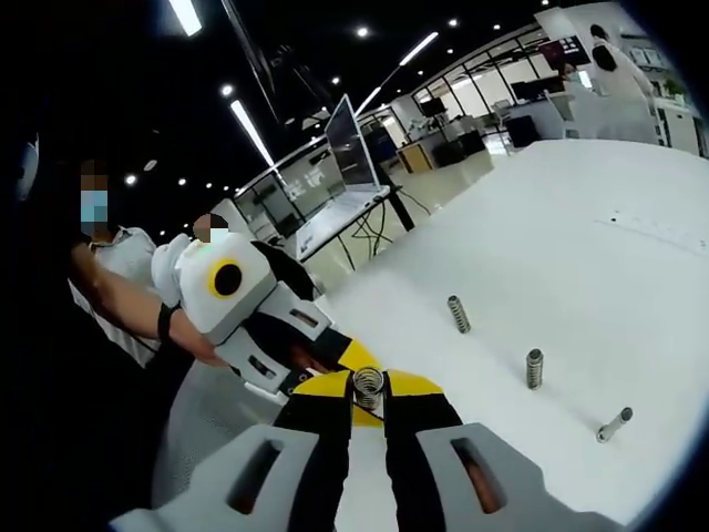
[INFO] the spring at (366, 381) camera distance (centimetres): 11.0
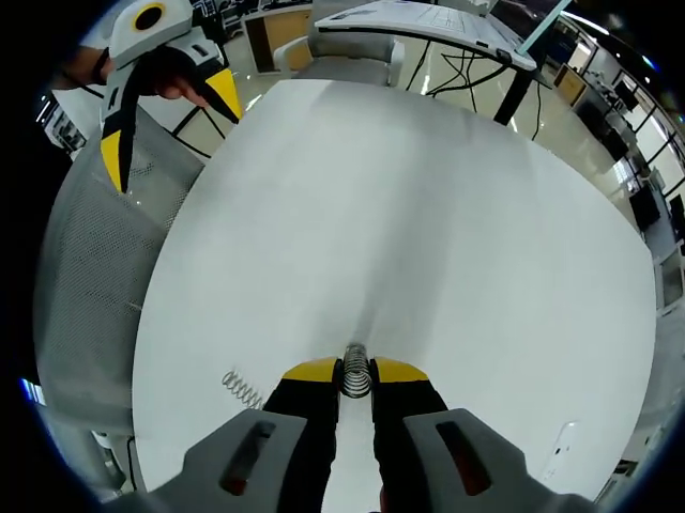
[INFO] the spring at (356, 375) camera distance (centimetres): 10.4
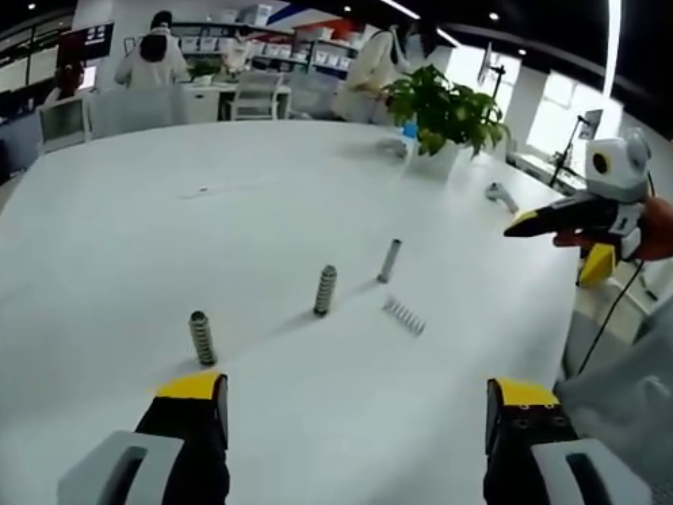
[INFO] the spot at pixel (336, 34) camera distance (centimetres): 469.6
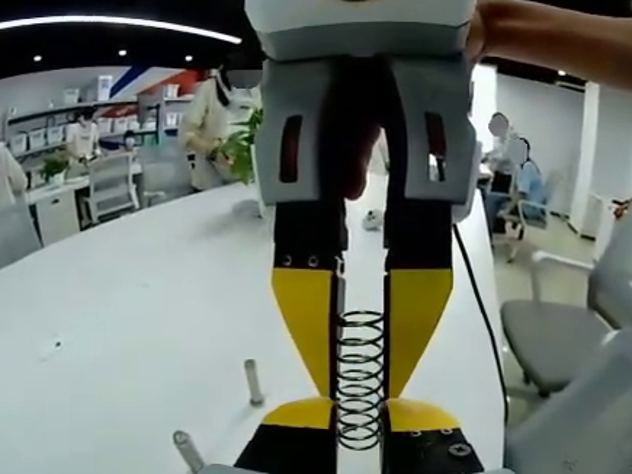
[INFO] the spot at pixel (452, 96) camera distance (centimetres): 9.5
